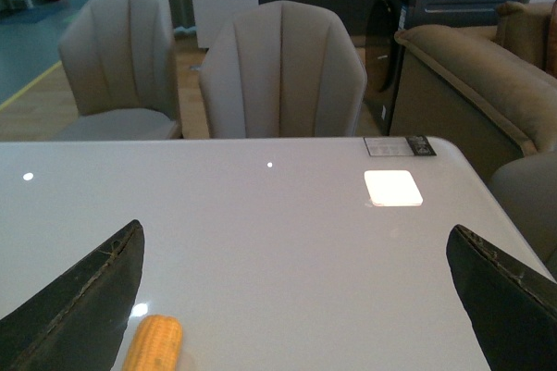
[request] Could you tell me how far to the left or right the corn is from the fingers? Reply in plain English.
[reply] The arm's lateral step to align the jaws with the corn is 122 millimetres left.
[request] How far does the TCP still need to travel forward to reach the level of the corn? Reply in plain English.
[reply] The remaining forward travel before the fingers are even with the corn is 150 millimetres.
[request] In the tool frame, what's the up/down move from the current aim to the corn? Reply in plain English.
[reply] In the end effector frame, the vertical misalignment between the approach axis and the corn is 293 millimetres down.
